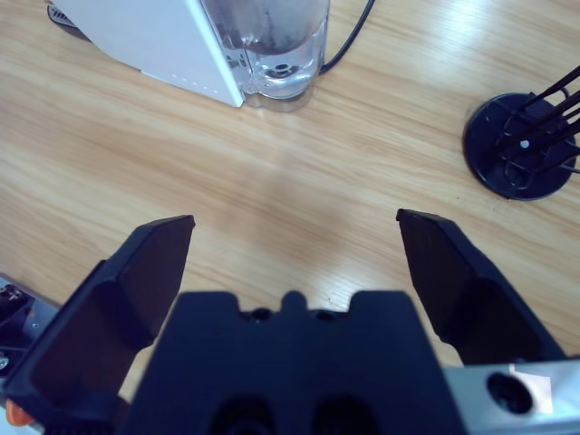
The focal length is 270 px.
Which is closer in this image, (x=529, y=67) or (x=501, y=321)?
(x=501, y=321)

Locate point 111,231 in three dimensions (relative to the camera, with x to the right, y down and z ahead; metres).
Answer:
(-0.197, 0.002, 0.286)

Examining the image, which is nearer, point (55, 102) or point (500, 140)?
point (500, 140)

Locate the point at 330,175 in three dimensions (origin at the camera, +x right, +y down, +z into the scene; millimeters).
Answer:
(35, -56, 279)

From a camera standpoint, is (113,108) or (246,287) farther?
(113,108)

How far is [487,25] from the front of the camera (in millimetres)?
284

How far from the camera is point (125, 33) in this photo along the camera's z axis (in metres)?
0.232

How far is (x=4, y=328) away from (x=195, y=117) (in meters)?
0.286

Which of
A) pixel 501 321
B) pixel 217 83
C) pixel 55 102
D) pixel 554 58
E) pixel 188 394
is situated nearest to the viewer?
pixel 188 394

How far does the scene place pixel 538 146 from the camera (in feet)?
0.846

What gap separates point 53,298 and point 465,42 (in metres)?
0.518

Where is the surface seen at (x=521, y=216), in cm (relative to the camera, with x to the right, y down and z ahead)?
(22.2, -1.3, 26.3)

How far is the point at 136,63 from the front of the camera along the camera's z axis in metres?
0.283

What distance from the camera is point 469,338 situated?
79 mm

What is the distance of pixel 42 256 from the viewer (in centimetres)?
28.8

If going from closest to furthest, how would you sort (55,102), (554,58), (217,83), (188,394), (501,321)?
(188,394)
(501,321)
(217,83)
(554,58)
(55,102)

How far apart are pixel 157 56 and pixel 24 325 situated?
305 millimetres

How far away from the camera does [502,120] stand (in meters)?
0.264

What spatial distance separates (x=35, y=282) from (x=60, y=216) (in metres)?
0.076

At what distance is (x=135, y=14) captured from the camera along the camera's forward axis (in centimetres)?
19.9

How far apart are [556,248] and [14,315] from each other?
1.788ft

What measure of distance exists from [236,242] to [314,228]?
82mm

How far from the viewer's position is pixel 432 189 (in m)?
0.271
